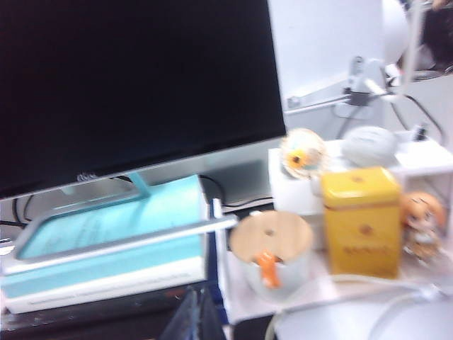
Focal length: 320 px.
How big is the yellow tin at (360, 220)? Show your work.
Physical size ~ 13.5 cm
Edge pixels: (360, 169), (362, 274)
Apparent size = sqrt((362 - 360)**2 + (274 - 169)**2) = 105 px
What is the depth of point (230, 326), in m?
0.394
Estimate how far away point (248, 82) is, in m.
0.400
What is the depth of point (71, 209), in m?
0.532
